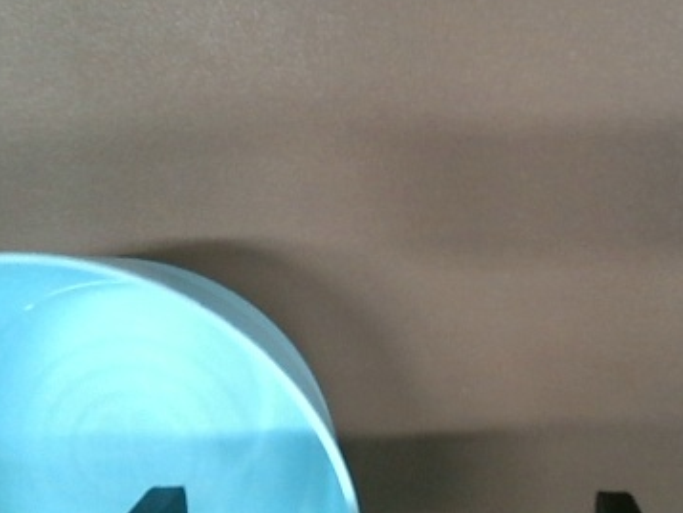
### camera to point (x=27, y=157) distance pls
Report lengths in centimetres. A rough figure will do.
18 cm.

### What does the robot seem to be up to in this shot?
Possibly reaching toward a bowl

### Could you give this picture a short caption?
Light blue bowl on a brown surface

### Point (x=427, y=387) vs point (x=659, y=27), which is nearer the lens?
Point (x=659, y=27).

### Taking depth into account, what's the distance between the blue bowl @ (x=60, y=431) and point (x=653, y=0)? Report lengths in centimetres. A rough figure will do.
17 cm.

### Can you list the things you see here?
Light blue bowl, brown surface, dark gripper tips

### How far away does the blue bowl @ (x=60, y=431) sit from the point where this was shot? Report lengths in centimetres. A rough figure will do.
19 cm.

